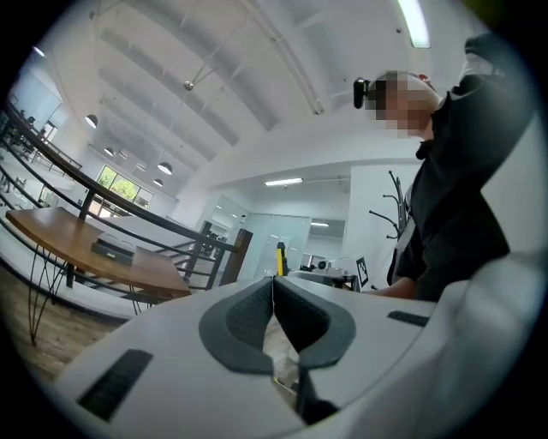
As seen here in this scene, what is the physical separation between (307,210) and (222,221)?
2889 mm

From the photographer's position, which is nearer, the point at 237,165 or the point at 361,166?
the point at 361,166

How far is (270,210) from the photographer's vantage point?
14.291ft

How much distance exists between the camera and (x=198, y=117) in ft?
8.884

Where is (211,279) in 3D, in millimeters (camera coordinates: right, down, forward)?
(-780, 783, 1441)

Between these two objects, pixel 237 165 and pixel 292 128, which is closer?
pixel 292 128

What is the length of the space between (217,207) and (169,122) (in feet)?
11.262

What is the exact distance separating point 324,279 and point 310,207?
11.700 feet

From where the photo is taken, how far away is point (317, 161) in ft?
4.968

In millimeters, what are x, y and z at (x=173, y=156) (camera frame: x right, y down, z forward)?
(-4237, -2571, 4385)

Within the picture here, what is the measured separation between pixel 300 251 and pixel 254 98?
378.9 centimetres

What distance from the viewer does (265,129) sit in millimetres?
2662

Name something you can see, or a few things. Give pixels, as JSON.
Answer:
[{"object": "box", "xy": [112, 249]}]

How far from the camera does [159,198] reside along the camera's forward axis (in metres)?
5.446

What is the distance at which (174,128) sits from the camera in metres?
3.180

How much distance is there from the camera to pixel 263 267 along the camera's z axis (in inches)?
145.77

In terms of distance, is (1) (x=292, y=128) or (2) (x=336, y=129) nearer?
(2) (x=336, y=129)

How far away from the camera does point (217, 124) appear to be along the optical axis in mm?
3086
